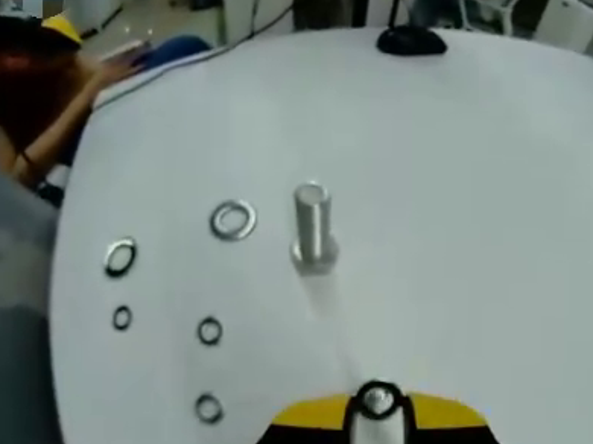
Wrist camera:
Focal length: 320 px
The z-distance from the camera to the spot at pixel (371, 297) is 20.4 centimetres.
Seen from the camera, of the spot at pixel (155, 396) and the spot at pixel (241, 201) the further one is the spot at pixel (241, 201).
In camera coordinates, the spot at pixel (253, 61) has a depth of 40.4 centimetres.
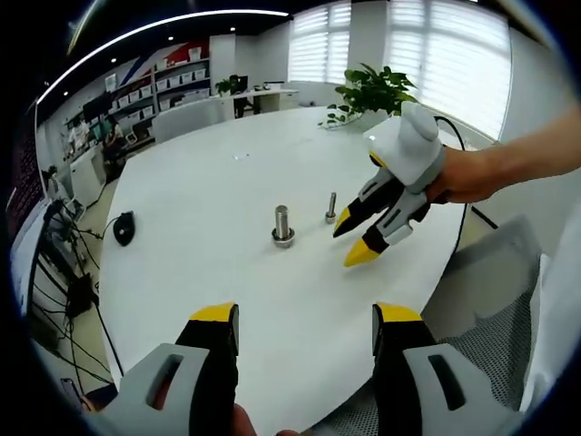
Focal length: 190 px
The z-distance from the camera to the white table seen at (210, 182) is 45.2 centimetres.
Seen from the camera, of the large bolt seen at (282, 224) and the spot at pixel (141, 216) the further one is the spot at pixel (141, 216).
In camera coordinates, the spot at pixel (392, 168) has a depth of 16.3 centimetres.
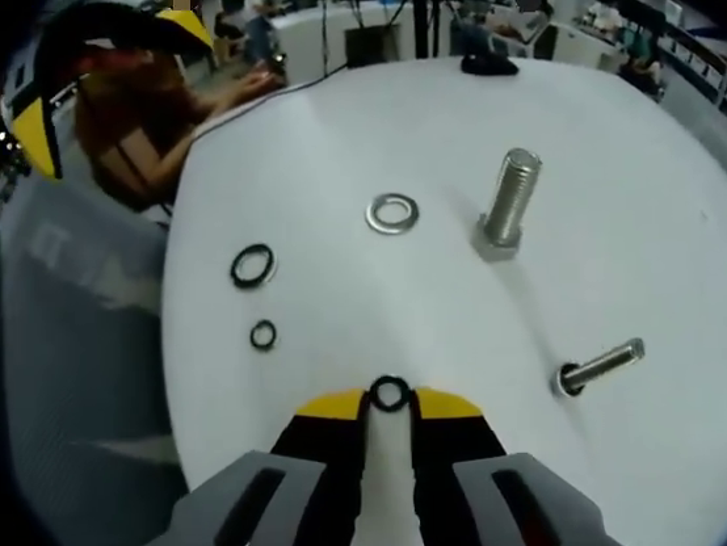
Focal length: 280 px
The z-distance from the camera to the small upright bolt seen at (600, 369) is 8.2 centimetres.
Seen from the camera, of the small washer seen at (261, 335) and the large upright bolt seen at (508, 204) the further one is the small washer.
In camera coordinates, the spot at pixel (490, 103) has a depth of 26.9 centimetres.
